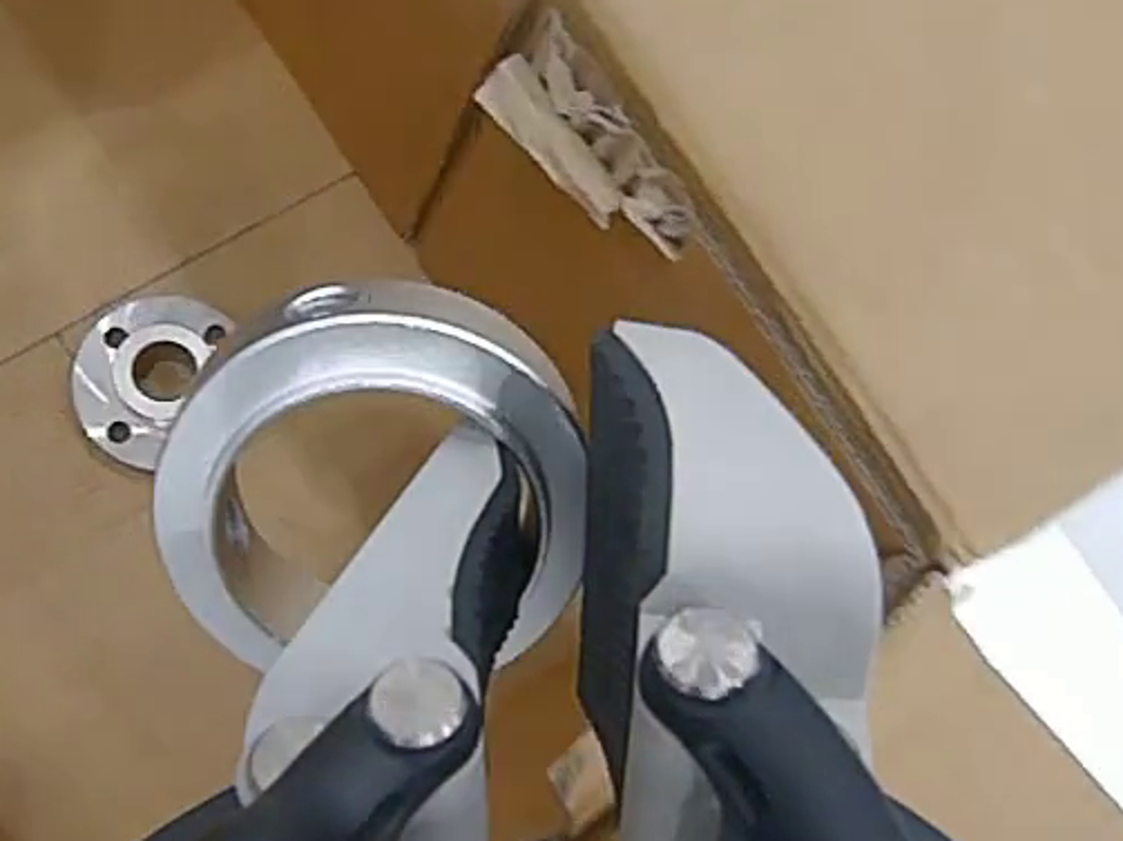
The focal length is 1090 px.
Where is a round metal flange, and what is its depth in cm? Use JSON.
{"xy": [146, 344], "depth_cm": 32.8}
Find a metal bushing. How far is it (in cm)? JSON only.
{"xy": [425, 344], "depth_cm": 12.0}
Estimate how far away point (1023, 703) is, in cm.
21.8
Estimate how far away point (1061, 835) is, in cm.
20.7
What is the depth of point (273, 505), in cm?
34.0
